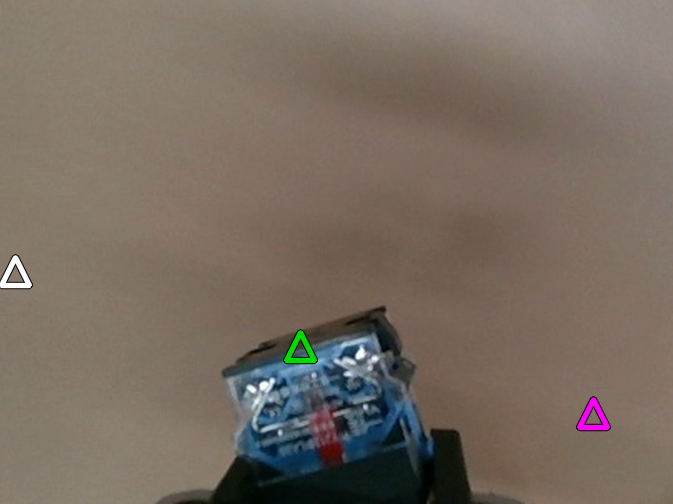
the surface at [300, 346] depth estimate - 148 mm
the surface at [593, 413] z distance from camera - 409 mm
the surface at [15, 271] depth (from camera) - 442 mm
